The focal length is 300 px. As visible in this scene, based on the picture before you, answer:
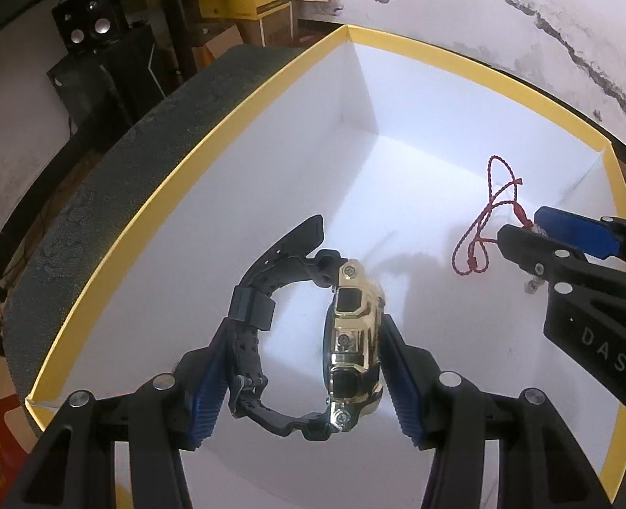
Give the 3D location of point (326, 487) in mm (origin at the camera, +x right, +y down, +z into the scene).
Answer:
(9, 140, 142)

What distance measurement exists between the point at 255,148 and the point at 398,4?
1448mm

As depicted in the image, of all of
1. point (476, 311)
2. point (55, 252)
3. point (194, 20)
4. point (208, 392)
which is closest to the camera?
point (208, 392)

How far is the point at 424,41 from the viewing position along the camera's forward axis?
3.674 ft

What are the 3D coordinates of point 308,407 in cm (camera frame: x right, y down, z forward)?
(-0.2, 9.2, 16.7)

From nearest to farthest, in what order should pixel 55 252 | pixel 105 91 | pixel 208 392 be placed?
pixel 208 392 < pixel 55 252 < pixel 105 91

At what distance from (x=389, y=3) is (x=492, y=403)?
156.1 centimetres

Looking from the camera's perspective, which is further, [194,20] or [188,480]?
[194,20]

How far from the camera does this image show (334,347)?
0.08 metres

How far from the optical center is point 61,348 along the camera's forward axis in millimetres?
79

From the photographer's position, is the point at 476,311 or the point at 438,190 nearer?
the point at 476,311

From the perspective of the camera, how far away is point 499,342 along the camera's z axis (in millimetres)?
181

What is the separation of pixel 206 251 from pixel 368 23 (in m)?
1.54

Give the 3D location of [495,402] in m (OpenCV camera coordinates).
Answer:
(0.052, 0.042, 0.067)

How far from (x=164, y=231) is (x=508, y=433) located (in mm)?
144

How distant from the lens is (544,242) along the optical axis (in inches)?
4.17

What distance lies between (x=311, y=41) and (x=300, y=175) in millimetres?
1241

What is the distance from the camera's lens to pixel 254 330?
10.4cm

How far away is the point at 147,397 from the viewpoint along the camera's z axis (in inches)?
2.55

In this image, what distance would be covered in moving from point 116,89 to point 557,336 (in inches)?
37.75

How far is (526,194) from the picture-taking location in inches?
9.17

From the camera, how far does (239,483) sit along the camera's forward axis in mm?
141
